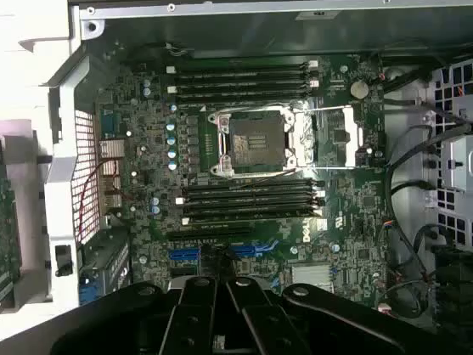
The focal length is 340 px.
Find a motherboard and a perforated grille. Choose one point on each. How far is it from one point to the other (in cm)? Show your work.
Motherboard: pixel (247, 161), depth: about 35.9 cm
Perforated grille: pixel (87, 161), depth: about 28.6 cm
Difference across the image: about 14.7 cm
Depth difference = 35.9 - 28.6 = 7.3 cm
Distance = sqrt(difference across the image^2 + depth difference^2) = sqrt(14.7^2 + 7.3^2) = 16.4 cm
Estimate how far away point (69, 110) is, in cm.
22.1
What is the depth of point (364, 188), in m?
0.37
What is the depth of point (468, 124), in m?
0.31
